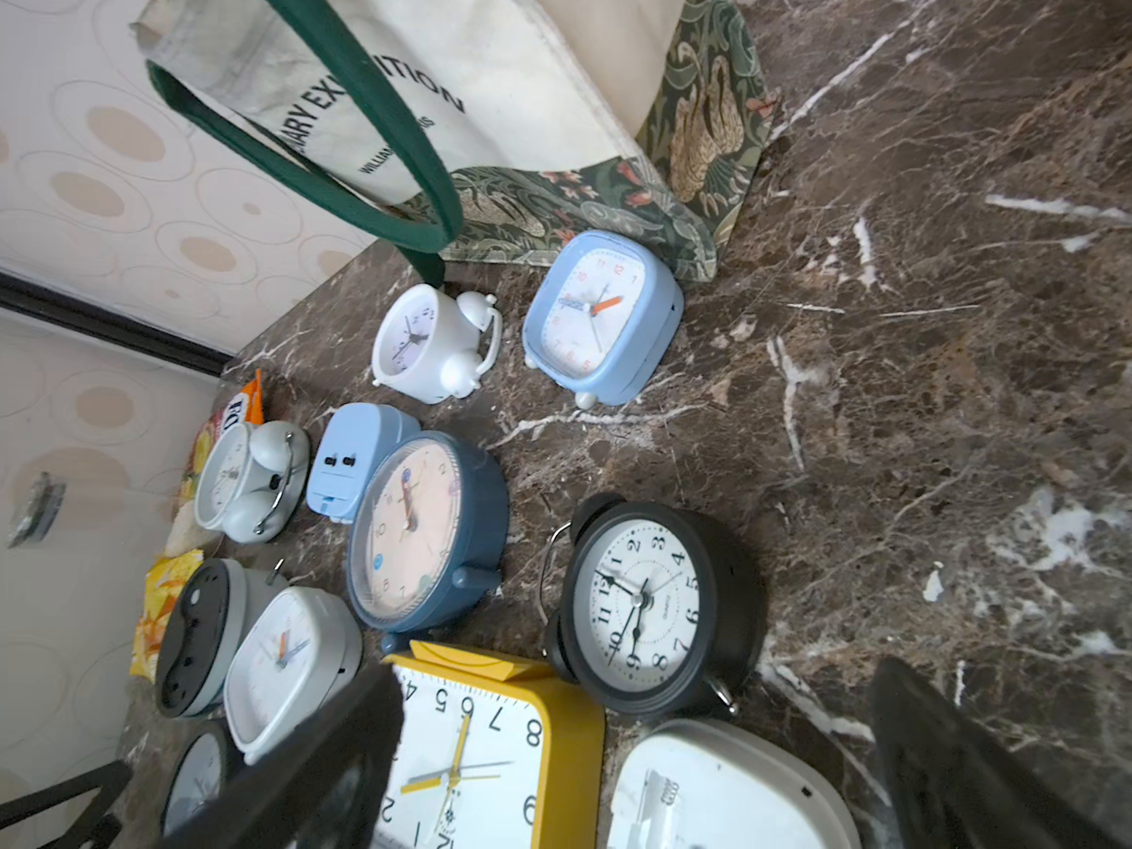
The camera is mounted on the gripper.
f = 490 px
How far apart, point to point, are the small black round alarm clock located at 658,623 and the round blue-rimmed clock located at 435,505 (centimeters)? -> 19.0
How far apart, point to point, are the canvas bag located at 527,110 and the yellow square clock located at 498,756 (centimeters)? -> 28.9
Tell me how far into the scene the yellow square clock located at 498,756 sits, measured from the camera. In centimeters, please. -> 24.4
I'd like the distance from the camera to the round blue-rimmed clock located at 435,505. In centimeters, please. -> 32.8
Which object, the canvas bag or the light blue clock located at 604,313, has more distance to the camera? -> light blue clock
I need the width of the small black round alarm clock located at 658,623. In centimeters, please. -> 9.1
